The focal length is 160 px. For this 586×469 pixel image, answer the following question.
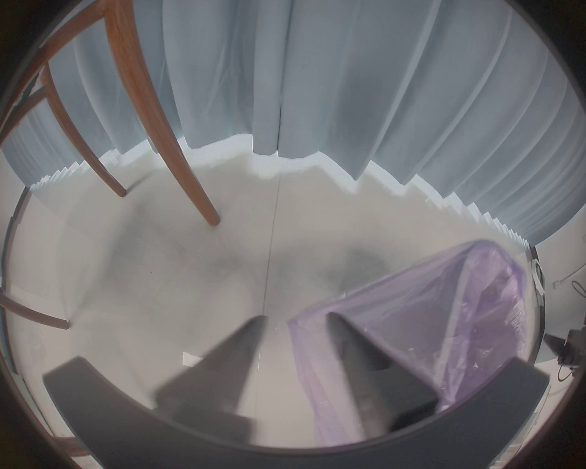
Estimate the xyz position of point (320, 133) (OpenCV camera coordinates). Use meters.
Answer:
(0.068, -0.250, 0.343)

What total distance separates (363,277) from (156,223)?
1.555ft

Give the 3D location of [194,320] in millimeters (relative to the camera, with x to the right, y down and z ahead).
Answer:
(-175, 152, 232)

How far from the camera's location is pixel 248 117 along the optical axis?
13.87 inches

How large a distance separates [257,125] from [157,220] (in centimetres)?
31.0

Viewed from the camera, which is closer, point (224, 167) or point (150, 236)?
point (150, 236)

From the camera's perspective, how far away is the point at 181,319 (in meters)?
0.228

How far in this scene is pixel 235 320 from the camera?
0.244 metres

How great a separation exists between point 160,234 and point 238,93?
14.50 inches

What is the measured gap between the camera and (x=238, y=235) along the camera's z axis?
0.308 metres

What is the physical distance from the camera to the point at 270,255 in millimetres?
300

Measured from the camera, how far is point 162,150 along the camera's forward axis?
13.3 cm

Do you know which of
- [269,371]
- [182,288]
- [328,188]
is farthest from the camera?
[328,188]

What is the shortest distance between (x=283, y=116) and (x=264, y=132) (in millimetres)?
57

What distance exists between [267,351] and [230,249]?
0.649 ft

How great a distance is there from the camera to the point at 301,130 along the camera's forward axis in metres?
0.313

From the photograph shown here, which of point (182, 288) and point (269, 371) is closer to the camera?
point (269, 371)

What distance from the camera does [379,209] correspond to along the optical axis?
38.4 cm

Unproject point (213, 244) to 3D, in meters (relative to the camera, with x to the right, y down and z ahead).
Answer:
(-0.158, 0.019, 0.294)

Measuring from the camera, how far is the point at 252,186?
1.180ft

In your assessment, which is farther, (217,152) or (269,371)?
(217,152)

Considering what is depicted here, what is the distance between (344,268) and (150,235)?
0.429 metres

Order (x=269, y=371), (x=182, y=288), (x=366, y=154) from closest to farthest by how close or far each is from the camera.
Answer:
(x=269, y=371) < (x=182, y=288) < (x=366, y=154)
